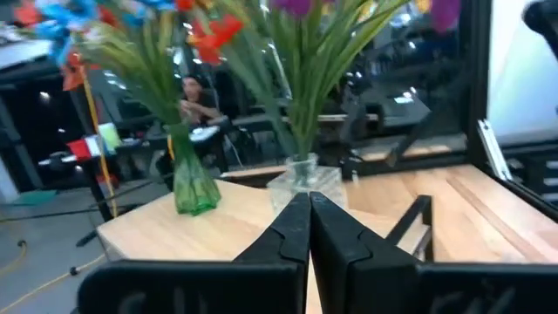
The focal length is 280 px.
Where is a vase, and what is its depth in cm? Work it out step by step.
Pixel: (194, 187)
Opposite edges: (188, 126), (199, 212)
Apparent span = √((199 - 188)² + (212 - 126)²) = 87 px
Physical span ≈ 12.1 cm
Distance = focal length · physical span / apparent span = 280 · 12.1 / 87 = 38.9 cm
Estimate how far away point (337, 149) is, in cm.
78.6
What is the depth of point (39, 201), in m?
3.660
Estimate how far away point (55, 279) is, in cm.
201.6
